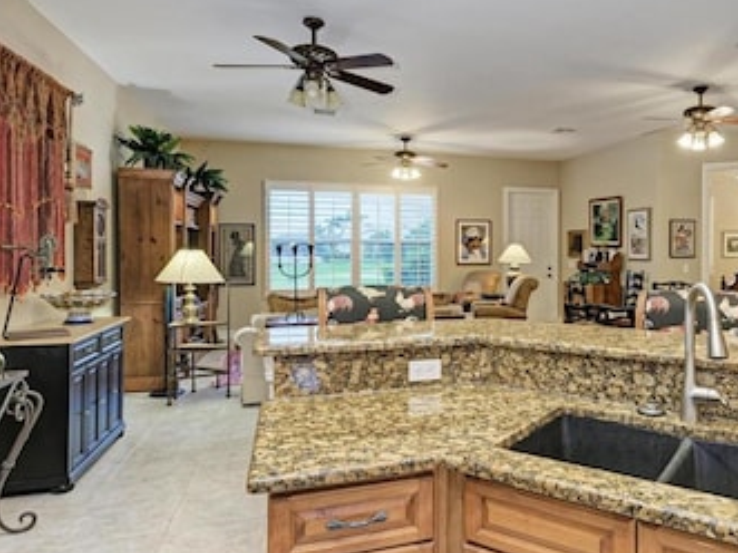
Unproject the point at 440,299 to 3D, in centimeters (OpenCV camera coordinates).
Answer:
(100, 30, 807)

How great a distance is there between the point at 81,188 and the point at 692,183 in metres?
6.27

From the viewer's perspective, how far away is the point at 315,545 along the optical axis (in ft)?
4.86

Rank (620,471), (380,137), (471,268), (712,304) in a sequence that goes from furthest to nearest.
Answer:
(471,268)
(380,137)
(620,471)
(712,304)

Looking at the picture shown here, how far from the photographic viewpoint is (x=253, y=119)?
7116mm

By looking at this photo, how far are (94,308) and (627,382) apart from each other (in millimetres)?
3502

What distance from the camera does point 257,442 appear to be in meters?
1.69

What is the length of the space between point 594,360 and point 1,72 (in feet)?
11.0

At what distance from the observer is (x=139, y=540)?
3.18 meters

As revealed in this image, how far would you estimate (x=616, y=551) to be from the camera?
4.03ft

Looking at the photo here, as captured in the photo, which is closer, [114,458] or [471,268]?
[114,458]

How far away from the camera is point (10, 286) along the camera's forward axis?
3.79 m

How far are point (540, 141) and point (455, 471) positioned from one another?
7.08 metres

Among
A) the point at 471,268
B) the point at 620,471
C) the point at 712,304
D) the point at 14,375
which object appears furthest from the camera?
the point at 471,268

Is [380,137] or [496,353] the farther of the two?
[380,137]

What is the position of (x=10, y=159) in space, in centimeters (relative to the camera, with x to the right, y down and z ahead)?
(-187, -65, 375)

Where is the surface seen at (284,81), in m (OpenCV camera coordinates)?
(-0.66, -1.66, 5.37)

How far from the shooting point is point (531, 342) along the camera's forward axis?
6.89ft

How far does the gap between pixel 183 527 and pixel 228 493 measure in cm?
39

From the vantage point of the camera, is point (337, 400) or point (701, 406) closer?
point (701, 406)

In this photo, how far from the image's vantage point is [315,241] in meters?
8.97

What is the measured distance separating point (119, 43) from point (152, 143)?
129 centimetres

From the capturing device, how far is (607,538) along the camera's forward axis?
1247mm
